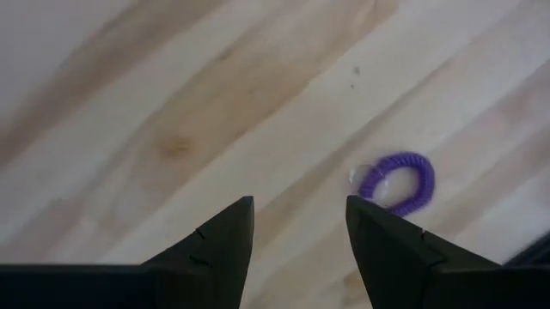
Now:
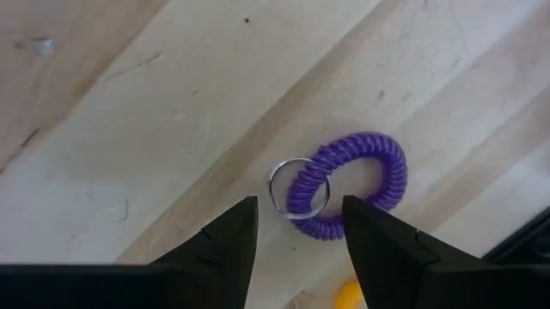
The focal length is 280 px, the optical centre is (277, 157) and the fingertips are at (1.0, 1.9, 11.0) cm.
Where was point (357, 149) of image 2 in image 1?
[404, 161]
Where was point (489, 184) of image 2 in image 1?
[497, 203]
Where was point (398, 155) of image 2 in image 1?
[429, 169]
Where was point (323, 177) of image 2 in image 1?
[382, 177]
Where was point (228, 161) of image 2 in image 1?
[329, 160]
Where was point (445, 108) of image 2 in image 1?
[461, 142]
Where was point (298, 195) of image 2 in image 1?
[367, 186]
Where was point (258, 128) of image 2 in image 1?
[349, 142]
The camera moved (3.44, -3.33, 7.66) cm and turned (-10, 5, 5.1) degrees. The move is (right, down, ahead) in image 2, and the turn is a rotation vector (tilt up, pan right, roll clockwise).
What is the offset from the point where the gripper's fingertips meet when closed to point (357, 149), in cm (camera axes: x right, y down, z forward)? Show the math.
In image 1: (404, 161)
Lens distortion: small
Corrected for the turn = (404, 161) rotated by (10, -5, -5.1) degrees = (375, 102)
Disparity in y = 102 - 149 = -47 px
Pixels from centre = 102 - 157 = -55 px
Depth = (focal length × move down - pixels from centre × move ahead) / disparity = (280 × (-3.33) - (-55) × 7.66) / (-47) = (-932.4 - (-421.3)) / (-47) = -511.1 / (-47) = 10.9 cm
Right of the camera = (x - centre x) × depth / focal length = (357 - 277) × 10.9 / 280 = 3.1 cm
Down from the camera = (y - centre y) × depth / focal length = (149 - 157) × 10.9 / 280 = -0.3 cm
From the fingertips = (right, down, depth) - fingertips = (3.1, -0.3, 10.9) - (1.0, 1.9, 11.0) = (2.1, -2.2, -0.1) cm
Between the fingers? no
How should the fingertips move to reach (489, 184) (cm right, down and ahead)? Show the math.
In image 1: (497, 203)
Lens distortion: small
Corrected for the turn = (497, 203) rotated by (10, -5, -5.1) degrees = (459, 135)
Disparity in y = 135 - 184 = -49 px
Pixels from centre = 135 - 157 = -22 px
Depth = (focal length × move down - pixels from centre × move ahead) / disparity = (280 × (-3.33) - (-22) × 7.66) / (-49) = (-932.4 - (-168.52)) / (-49) = -763.88 / (-49) = 15.6 cm
Right of the camera ≈ 12.0 cm
Down from the camera ≈ 1.6 cm
From the fingertips = (right, down, depth) - fingertips = (12.0, 1.6, 15.6) - (1.0, 1.9, 11.0) = (11.0, -0.3, 4.6) cm
Between the fingers? no
